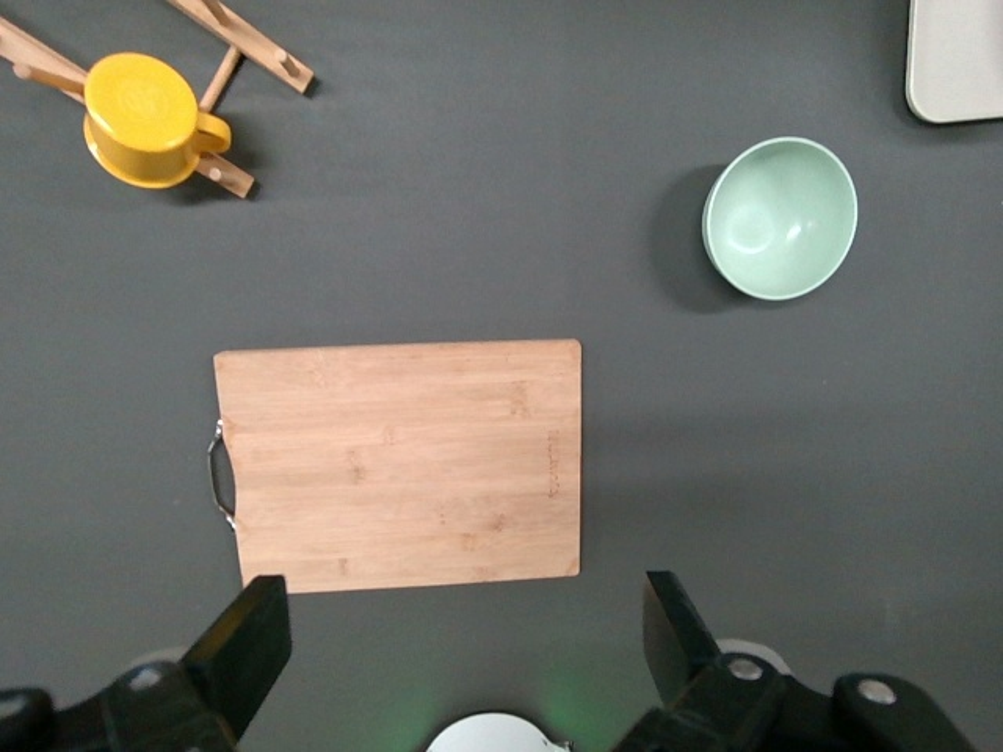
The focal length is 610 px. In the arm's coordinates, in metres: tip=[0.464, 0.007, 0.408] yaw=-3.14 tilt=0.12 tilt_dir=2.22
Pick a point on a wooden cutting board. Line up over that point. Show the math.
Wooden cutting board: at (398, 466)
Where the gripper would land: (462, 370)
Gap right in the image ≈ -0.063 m
Gap up in the image ≈ -0.089 m
Image right, in the arm's axes = (cos(yaw), sin(yaw)) = (cos(-3.14), sin(-3.14)) = (-1.000, -0.002)
Image up, in the arm's axes = (-sin(yaw), cos(yaw)) = (0.002, -1.000)
Move = gap right · image right + gap up · image up = -0.063 · (-1.000, -0.002) + (-0.089) · (0.002, -1.000) = (0.063, 0.089) m
Target = tip + move = (0.464, 0.007) + (0.063, 0.089) = (0.527, 0.096) m
Length of the move = √(0.063² + 0.089²) = 0.109 m
Lined up to begin with (within 0.02 m)? 0.109 ≥ 0.02, so no
